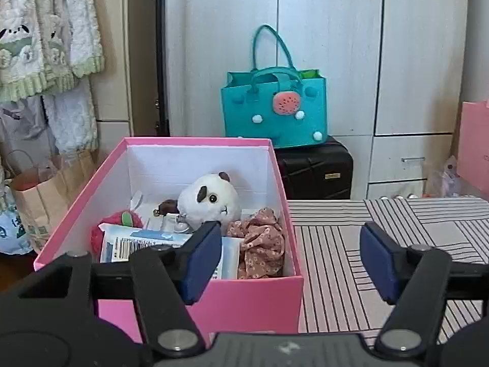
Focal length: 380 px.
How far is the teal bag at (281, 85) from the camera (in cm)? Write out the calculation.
Physical size: about 27.5 cm
Edges: (224, 87), (325, 84)
Size in the image = sqrt((325 - 224)^2 + (87 - 84)^2) = 101 px
Distance from the camera = focal length * physical size / size in the image = 380 * 27.5 / 101 = 103.5 cm
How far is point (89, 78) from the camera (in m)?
1.17
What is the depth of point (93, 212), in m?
0.34
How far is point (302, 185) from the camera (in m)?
1.06
